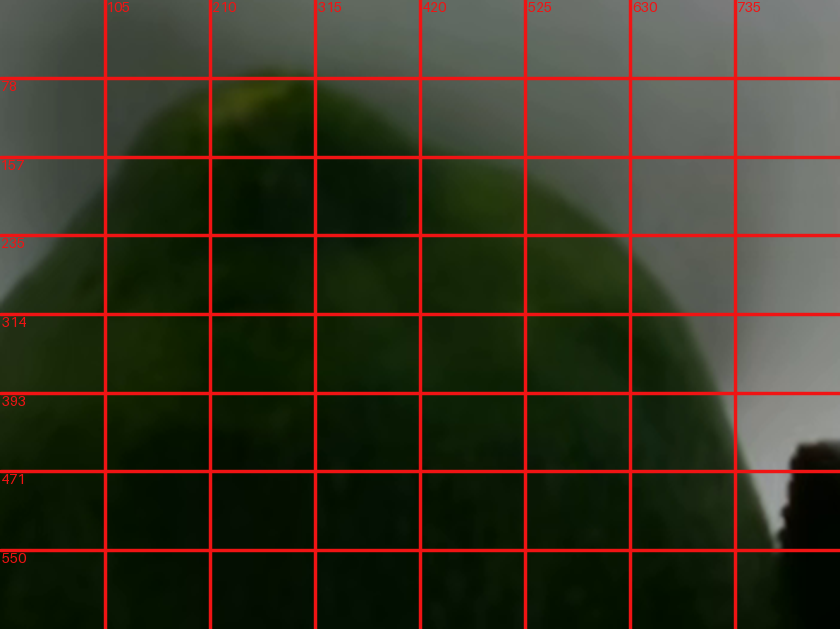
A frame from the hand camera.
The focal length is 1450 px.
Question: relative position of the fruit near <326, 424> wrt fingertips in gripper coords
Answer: 0.0 inches to the right / 0.9 inches up / 0.9 inches back.

